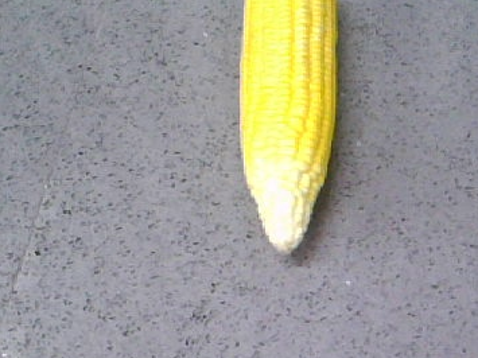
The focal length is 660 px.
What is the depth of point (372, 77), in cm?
37.0
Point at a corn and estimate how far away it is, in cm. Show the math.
Position in the image: (288, 69)
Opposite edges: (241, 98), (335, 98)
Apparent size = 335 - 241 = 94 px
Actual size ≈ 4.5 cm
Distance from the camera = focal length × actual size / apparent size = 660 × 4.5 / 94 = 31.6 cm
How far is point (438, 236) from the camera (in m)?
0.31
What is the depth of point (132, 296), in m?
0.29
